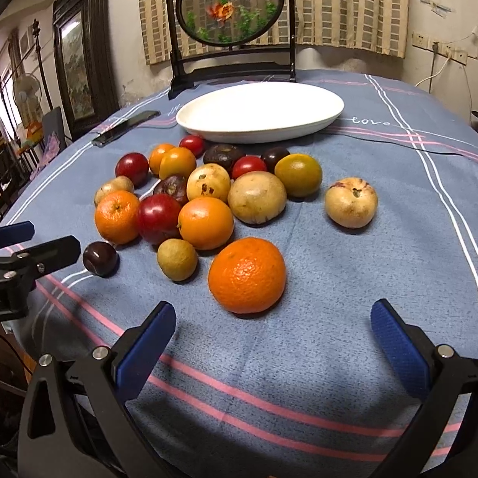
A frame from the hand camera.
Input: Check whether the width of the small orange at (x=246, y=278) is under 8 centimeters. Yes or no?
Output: Yes.
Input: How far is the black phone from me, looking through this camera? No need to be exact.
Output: 38 centimeters or so.
